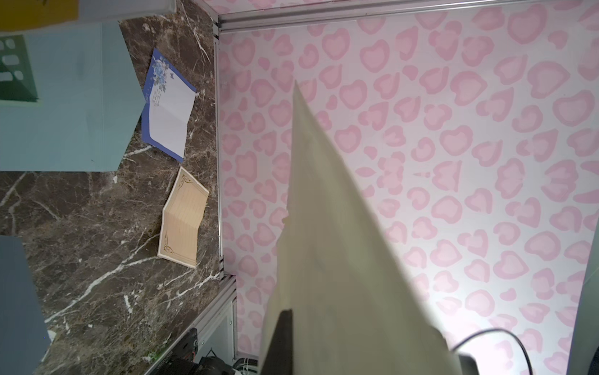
what depth is the point at (270, 23) at
Report lengths in centimeters.
63.9 cm.
Which is nearer to the camera, would you say: the point at (485, 259) or the point at (176, 358)?
The point at (176, 358).
Estimate how far from the lens the point at (190, 43) is. Report lengths in centimeters.
52.5 cm.
